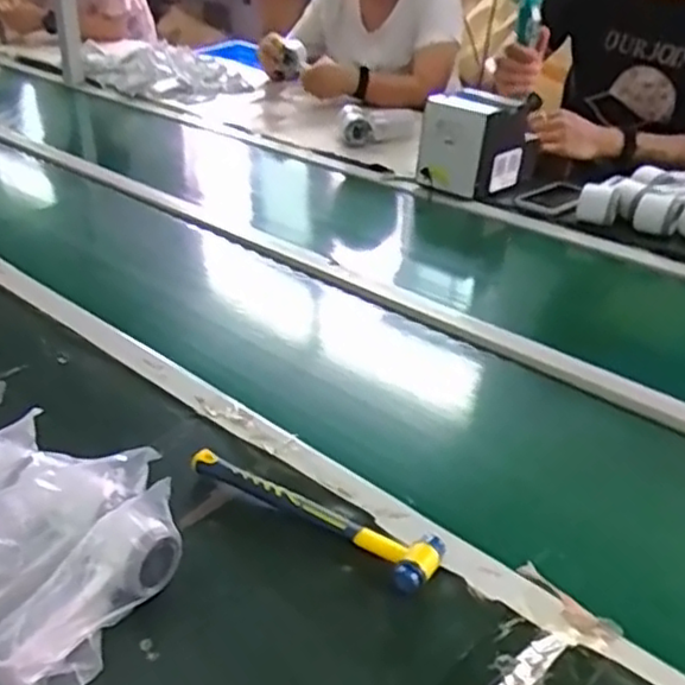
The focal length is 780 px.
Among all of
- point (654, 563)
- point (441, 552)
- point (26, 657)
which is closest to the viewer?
point (26, 657)

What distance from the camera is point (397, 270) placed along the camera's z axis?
234.9 cm

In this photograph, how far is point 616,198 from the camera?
1.276 metres

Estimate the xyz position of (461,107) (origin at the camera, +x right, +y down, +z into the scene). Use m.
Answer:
(0.188, -0.378, 1.339)

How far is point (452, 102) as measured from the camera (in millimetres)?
1349

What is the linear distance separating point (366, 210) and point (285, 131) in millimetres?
340

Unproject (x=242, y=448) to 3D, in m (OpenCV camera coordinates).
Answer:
(-0.102, 0.108, 0.777)

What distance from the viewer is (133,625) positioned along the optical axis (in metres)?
0.578

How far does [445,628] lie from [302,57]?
1.583 meters

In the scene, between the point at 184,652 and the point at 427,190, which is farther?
the point at 427,190

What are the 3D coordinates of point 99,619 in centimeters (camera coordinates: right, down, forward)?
(-18.4, 21.0, 55.7)

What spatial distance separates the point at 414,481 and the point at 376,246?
4.242 feet

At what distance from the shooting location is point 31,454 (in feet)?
2.167

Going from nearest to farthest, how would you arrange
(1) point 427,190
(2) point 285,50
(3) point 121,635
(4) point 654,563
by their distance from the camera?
(3) point 121,635
(4) point 654,563
(1) point 427,190
(2) point 285,50

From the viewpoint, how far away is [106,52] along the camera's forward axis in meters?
2.142

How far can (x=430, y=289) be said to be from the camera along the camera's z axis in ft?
5.500

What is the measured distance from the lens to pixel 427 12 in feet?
6.208

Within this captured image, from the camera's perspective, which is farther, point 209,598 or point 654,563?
point 654,563

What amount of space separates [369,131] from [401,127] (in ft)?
0.212

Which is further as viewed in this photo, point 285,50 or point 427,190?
point 285,50

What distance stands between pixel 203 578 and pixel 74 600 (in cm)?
11.4

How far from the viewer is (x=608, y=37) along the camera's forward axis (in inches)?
63.72

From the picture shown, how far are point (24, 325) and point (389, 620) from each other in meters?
0.605
